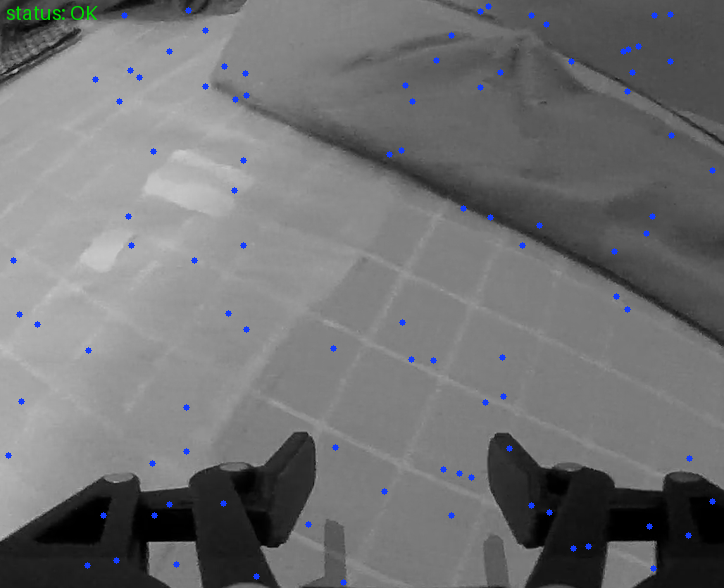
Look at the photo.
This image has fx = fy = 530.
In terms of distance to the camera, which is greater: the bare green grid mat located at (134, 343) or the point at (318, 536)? bare green grid mat located at (134, 343)
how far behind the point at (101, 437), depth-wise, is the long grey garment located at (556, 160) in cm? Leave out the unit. 14.9
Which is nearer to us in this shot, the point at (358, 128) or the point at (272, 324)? point at (272, 324)
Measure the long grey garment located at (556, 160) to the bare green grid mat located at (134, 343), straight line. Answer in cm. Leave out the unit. 29.7
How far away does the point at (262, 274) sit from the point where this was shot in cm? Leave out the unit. 26.2
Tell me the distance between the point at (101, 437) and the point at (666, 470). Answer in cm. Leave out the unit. 26.7
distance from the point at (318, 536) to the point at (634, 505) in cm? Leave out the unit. 14.2
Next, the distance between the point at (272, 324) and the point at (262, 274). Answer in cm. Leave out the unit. 3.0
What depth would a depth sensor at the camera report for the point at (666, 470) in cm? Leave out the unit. 22.2
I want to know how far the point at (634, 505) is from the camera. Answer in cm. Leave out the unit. 8.1
